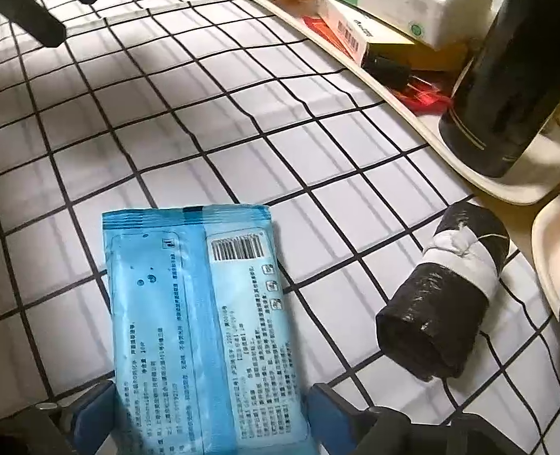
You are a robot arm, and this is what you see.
<question>What is the range offset of the spot at pixel x=434, y=56 behind the spot at pixel x=94, y=160?</question>
<answer>7.7 cm.</answer>
<question>From the camera, how far is the spot at pixel x=269, y=21?</question>
<answer>33.3 cm.</answer>
<question>Find the real distance, not the image one, between the spot at pixel x=336, y=203 and the spot at pixel x=174, y=390.</question>
<answer>13.2 cm.</answer>
<question>Quick one: depth of the spot at pixel x=336, y=203?</question>
<answer>22.2 cm.</answer>
<question>When you look at this picture and think about how far things are from the camera, which would you say is nearer, the spot at pixel x=365, y=115 or the spot at pixel x=174, y=390?</question>
<answer>The spot at pixel x=174, y=390.</answer>
<question>Checking: how far is the spot at pixel x=269, y=21 from the spot at pixel x=94, y=160?</question>
<answer>21.4 cm.</answer>
<question>How far away from the viewer does the spot at pixel x=399, y=156 sit?</question>
<answer>25.6 cm.</answer>
